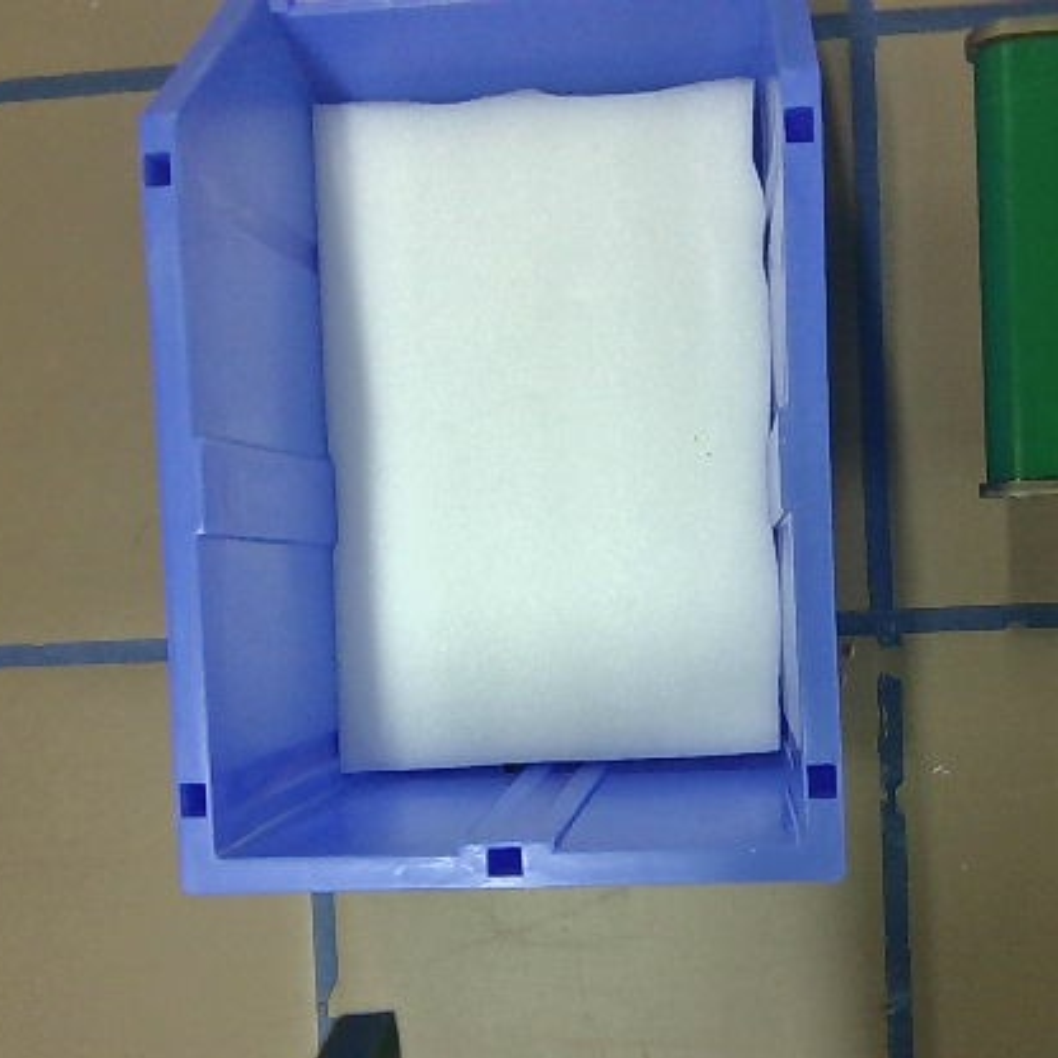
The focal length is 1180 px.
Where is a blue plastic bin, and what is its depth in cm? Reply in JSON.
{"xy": [273, 820], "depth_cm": 39.5}
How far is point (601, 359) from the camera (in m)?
0.450
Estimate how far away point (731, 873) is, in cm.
34.6
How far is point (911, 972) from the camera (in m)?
0.482
